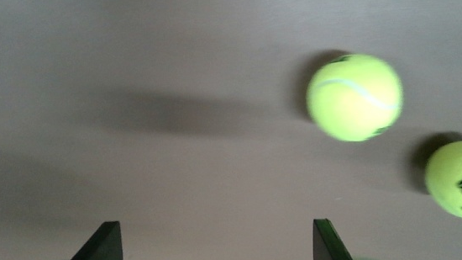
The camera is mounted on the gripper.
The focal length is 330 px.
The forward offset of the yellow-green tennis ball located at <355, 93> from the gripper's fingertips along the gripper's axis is 6.8 centimetres.
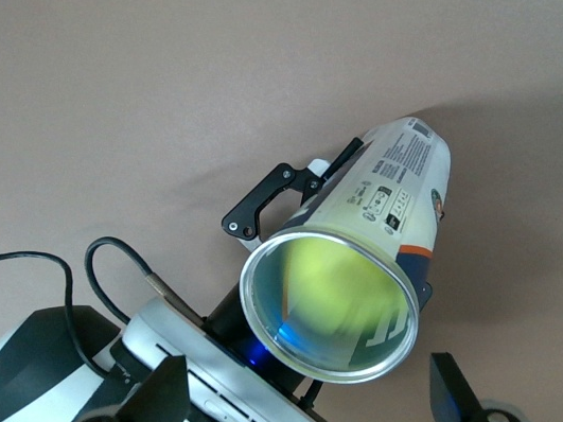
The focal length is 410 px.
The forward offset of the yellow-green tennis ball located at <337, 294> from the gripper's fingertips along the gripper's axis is 3.8 centimetres.
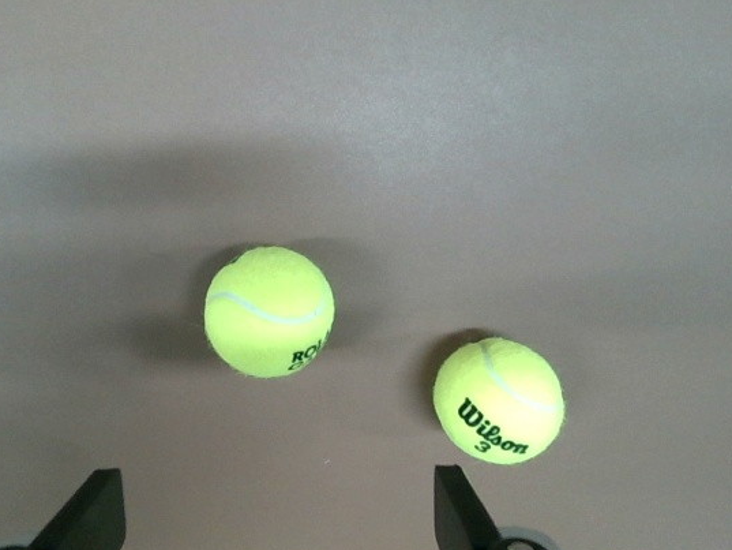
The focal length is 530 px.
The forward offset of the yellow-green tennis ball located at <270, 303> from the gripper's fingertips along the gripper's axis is 8.9 centimetres.
